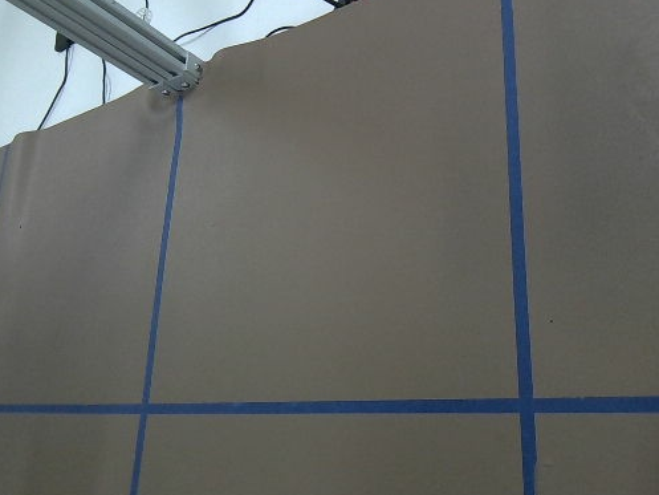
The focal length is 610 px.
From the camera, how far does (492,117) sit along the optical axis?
1.629ft

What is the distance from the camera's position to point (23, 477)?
0.72m

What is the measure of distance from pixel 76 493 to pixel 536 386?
50.3 centimetres

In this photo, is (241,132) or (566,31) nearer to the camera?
(566,31)

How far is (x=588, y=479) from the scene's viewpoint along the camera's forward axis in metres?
0.39

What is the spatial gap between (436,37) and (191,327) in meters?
0.37

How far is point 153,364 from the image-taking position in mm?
648

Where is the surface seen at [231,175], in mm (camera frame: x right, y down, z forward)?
(-105, -77, 659)

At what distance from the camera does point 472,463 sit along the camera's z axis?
431 millimetres

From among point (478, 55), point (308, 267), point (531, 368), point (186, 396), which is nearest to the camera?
point (531, 368)

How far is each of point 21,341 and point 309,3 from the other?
580 millimetres

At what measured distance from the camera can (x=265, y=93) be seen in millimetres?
663

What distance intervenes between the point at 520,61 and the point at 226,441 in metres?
0.42

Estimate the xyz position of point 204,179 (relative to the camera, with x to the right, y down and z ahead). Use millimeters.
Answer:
(-138, -75, 681)

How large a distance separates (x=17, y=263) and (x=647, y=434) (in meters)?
0.80

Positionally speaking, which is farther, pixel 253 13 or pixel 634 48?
pixel 253 13

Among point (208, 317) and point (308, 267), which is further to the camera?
point (208, 317)

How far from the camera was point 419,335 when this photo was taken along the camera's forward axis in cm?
48.2

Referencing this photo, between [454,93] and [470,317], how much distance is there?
19.7 cm

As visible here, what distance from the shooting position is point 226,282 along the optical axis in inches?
24.41

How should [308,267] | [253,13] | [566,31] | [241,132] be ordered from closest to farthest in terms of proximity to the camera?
1. [566,31]
2. [308,267]
3. [241,132]
4. [253,13]

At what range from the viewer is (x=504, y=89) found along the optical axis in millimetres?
497

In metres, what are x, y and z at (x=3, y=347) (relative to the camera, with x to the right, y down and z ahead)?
(-0.428, 0.130, 0.821)
